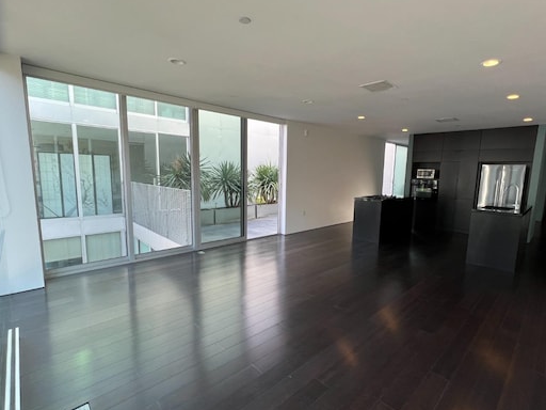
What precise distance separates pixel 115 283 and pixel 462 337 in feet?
13.1

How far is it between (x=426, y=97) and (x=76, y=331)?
4953 millimetres

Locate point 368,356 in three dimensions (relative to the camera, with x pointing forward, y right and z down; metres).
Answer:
(2.37, 0.79, 1.24)

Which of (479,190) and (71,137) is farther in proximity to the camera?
(479,190)

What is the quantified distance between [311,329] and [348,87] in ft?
9.67

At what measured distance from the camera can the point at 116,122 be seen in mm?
4448

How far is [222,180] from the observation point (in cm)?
579

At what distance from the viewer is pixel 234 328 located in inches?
111

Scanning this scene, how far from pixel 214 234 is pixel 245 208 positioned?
2.79 feet

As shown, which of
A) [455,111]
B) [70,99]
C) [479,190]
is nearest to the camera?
[70,99]

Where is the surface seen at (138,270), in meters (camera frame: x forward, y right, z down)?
(4.40, -1.94, 0.95)

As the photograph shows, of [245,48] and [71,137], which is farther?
[71,137]

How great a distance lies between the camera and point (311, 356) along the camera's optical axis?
2385 mm

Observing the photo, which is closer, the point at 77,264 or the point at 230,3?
the point at 230,3

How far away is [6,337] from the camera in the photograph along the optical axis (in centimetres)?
266

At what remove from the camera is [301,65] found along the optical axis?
310 centimetres

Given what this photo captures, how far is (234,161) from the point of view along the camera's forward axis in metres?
5.91

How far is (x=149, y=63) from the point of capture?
10.8 feet

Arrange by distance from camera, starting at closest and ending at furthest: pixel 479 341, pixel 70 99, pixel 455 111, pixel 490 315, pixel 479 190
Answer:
1. pixel 479 341
2. pixel 490 315
3. pixel 70 99
4. pixel 455 111
5. pixel 479 190

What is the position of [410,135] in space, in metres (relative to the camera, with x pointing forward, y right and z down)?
(8.05, 3.84, -1.94)

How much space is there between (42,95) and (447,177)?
8.20 m

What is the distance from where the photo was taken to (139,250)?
486 cm

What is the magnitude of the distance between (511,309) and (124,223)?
17.2 ft
